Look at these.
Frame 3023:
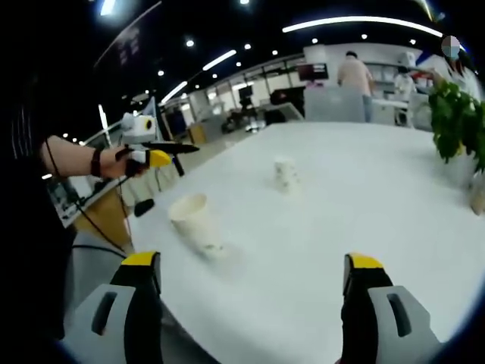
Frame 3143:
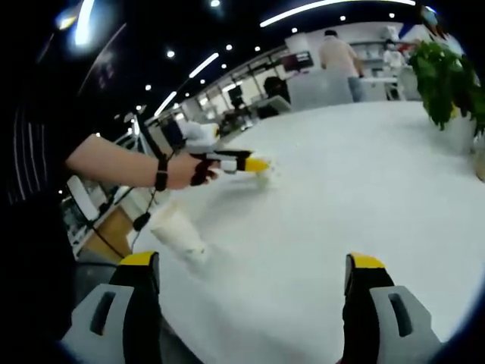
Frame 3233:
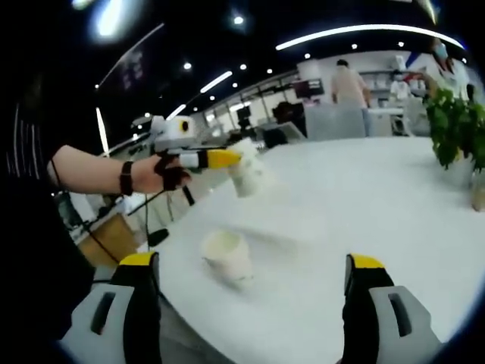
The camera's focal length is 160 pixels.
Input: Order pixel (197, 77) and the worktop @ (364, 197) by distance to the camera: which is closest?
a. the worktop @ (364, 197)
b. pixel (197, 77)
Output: a.
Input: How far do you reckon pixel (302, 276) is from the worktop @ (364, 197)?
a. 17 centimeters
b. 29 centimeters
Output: b.
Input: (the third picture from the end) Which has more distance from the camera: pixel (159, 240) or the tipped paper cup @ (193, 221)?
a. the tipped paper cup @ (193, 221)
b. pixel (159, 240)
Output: b.
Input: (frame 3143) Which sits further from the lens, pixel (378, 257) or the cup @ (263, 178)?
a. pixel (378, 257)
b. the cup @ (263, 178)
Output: b.
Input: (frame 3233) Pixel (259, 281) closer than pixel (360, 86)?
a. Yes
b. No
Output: a.
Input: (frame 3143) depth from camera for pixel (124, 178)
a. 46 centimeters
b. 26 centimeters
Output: b.
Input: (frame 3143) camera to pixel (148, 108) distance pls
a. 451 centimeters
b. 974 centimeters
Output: a.
